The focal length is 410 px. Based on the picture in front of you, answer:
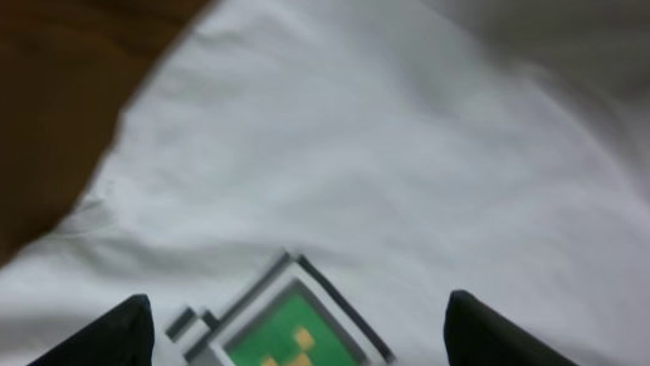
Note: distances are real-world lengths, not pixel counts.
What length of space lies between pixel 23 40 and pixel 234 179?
0.19 metres

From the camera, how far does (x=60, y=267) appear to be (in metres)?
0.28

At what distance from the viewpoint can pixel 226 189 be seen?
0.745ft

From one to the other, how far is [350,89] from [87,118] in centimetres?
17.8

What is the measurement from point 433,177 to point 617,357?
10.3 centimetres

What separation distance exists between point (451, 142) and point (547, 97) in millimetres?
40

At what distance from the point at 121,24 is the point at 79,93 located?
56 millimetres

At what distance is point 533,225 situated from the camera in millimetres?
179

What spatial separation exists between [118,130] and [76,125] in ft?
0.13

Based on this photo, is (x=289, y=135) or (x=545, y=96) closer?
(x=545, y=96)

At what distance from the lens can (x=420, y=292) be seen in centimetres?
19.9

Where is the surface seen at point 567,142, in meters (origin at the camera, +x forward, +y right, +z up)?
(0.171, 0.097, 0.016)

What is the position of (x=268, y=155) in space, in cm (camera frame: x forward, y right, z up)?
(21.6, -3.0, 1.5)

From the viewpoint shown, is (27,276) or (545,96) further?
(27,276)

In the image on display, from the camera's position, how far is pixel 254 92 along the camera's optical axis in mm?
213

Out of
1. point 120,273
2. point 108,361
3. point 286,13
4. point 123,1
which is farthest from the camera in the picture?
point 120,273

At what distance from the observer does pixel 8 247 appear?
0.991ft

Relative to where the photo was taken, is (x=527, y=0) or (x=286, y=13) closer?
(x=527, y=0)

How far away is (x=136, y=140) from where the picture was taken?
244 mm

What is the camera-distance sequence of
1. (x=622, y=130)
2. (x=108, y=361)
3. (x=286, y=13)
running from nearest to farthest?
1. (x=108, y=361)
2. (x=622, y=130)
3. (x=286, y=13)

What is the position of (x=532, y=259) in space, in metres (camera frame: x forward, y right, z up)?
(0.181, 0.088, -0.033)

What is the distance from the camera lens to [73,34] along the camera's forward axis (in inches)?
9.82

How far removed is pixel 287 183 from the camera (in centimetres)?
21.4
